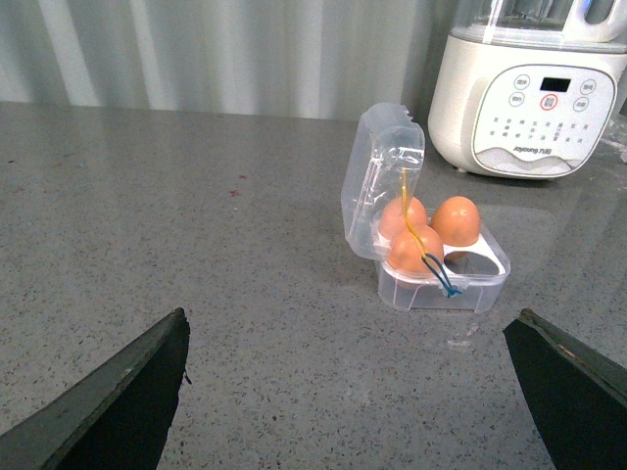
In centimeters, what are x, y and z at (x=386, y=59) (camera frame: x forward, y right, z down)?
(70.4, 13.3, -32.9)

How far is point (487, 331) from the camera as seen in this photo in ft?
0.961

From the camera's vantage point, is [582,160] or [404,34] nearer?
[582,160]

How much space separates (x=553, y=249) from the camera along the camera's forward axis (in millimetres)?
398

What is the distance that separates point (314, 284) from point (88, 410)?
0.267 m

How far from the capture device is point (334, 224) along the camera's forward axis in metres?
0.415

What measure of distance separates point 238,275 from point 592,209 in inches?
17.35

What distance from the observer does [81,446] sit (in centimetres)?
6.0

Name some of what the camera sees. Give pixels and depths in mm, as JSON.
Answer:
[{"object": "box", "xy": [446, 284], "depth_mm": 284}]

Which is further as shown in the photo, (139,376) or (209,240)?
(209,240)

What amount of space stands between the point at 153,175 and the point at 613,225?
21.94 inches

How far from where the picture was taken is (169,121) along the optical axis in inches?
27.42

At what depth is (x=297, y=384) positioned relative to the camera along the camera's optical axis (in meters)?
0.245

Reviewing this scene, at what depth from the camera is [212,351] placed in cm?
26.5

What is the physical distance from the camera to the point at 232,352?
0.265 m

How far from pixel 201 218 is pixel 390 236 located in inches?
8.25

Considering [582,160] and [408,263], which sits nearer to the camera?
[408,263]

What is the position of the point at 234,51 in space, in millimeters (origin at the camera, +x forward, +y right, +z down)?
(702, -141, -343)
